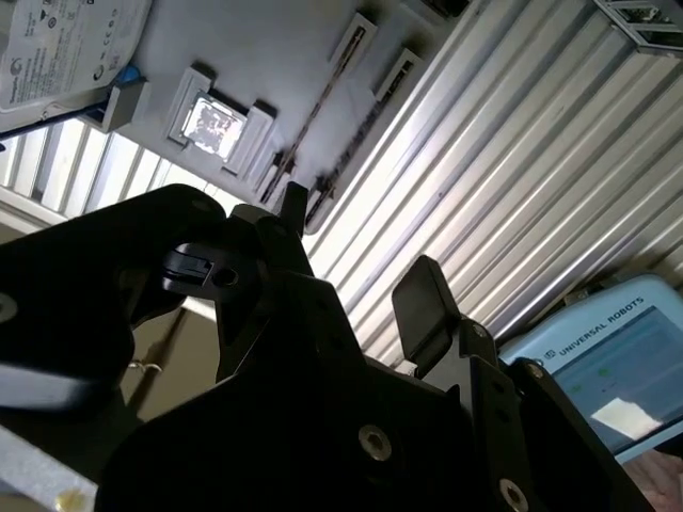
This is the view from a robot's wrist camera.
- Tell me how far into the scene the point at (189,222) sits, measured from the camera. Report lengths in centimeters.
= 9
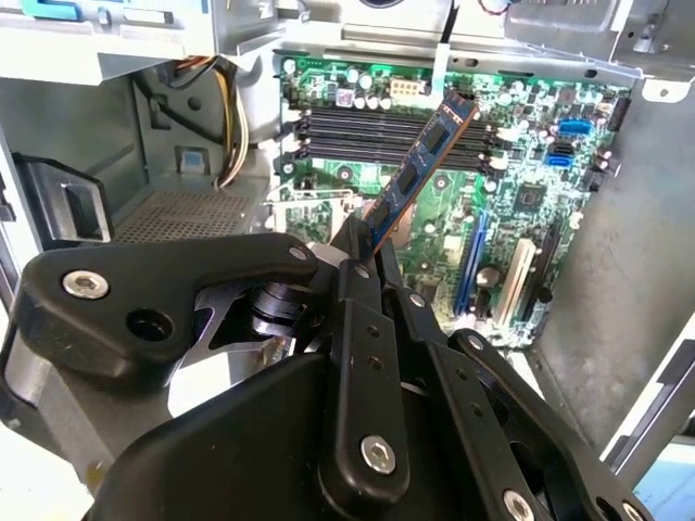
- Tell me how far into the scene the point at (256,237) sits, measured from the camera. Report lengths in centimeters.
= 11
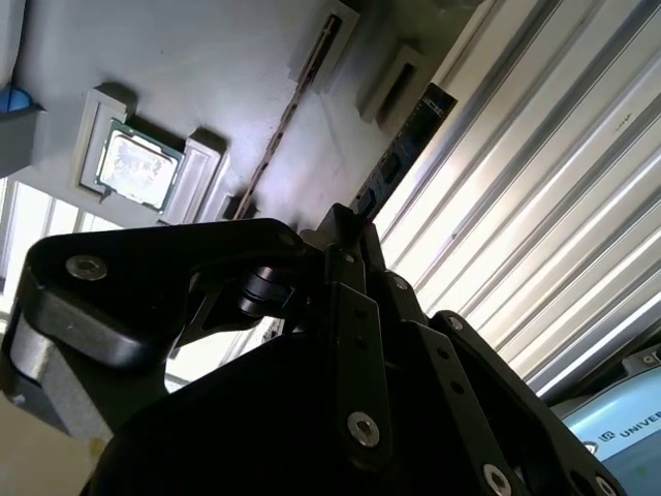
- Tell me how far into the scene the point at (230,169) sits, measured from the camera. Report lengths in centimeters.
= 22
